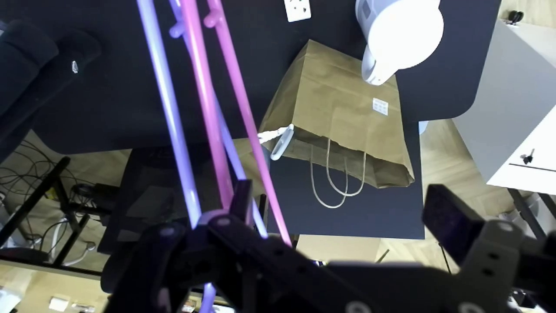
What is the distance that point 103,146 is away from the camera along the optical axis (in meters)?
1.03

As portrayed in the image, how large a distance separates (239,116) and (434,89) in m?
0.52

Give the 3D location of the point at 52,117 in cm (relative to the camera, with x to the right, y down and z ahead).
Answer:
(-68.2, -12.3, 95.8)

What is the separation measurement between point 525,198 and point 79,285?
257.2 cm

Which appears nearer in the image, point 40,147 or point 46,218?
point 40,147

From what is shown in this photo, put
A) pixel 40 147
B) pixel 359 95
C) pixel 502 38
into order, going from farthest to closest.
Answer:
pixel 40 147
pixel 502 38
pixel 359 95

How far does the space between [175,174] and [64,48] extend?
0.56 m

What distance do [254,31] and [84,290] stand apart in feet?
5.81

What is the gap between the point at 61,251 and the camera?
90.34 inches

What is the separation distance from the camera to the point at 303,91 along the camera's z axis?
623mm

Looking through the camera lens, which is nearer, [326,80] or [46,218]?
[326,80]

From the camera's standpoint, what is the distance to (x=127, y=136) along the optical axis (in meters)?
0.99

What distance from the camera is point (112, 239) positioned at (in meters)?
1.05

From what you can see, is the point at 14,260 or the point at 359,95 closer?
the point at 359,95

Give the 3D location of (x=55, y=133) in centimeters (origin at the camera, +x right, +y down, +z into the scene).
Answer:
(-70.3, -7.8, 100.1)

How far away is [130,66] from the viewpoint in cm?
82.5

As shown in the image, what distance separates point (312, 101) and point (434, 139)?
4.823ft

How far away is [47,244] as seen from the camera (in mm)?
2503

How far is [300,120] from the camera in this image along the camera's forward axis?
0.57 m

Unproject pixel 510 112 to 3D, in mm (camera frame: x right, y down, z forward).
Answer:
(876, -172, 1210)

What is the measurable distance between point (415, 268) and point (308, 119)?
0.50 m

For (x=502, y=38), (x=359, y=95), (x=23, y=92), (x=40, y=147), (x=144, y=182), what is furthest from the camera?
(x=40, y=147)

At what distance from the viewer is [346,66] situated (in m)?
0.71
